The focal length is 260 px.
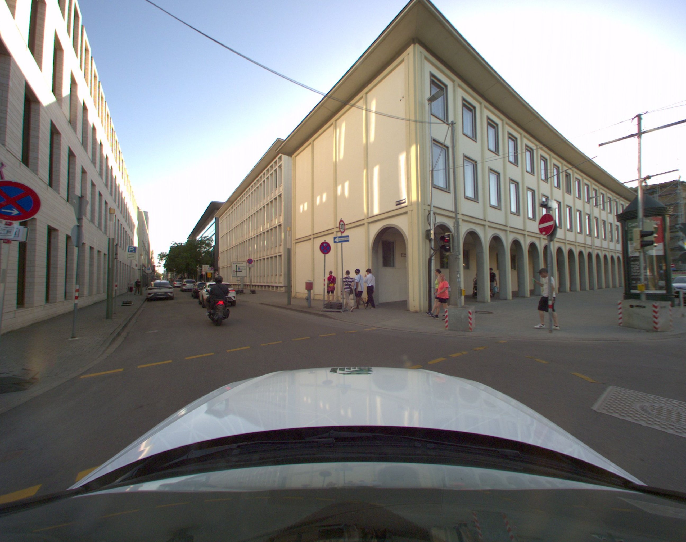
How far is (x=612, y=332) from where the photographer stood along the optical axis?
6.60 metres

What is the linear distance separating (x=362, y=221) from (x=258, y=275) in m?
23.4

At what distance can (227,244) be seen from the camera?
48.9 m

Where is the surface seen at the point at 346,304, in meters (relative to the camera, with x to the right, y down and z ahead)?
(-0.05, 1.59, 11.69)

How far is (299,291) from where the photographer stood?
19.1 m

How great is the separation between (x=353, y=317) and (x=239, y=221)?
37.7 metres

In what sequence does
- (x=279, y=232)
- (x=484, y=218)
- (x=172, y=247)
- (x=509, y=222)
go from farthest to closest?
(x=172, y=247)
(x=279, y=232)
(x=509, y=222)
(x=484, y=218)

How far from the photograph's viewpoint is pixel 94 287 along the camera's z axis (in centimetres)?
1673

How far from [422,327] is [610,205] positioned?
35921 mm

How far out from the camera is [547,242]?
18842mm

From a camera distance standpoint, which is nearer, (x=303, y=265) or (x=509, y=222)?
(x=509, y=222)

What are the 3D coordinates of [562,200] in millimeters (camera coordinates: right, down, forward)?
(17590, -5563, 21051)

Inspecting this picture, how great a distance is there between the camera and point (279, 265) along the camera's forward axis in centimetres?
2773

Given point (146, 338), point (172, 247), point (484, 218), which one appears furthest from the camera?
point (172, 247)

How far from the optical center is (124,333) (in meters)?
8.27

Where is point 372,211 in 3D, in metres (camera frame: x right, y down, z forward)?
(1.23, -2.83, 12.66)

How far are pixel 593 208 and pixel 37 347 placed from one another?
38.0m

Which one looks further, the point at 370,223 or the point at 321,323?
the point at 370,223

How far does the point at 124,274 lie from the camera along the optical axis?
32.1 meters

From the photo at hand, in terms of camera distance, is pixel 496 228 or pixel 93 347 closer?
pixel 93 347

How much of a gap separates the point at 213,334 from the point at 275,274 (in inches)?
843

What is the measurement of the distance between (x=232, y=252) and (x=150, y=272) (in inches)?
533

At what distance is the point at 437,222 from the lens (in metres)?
11.2
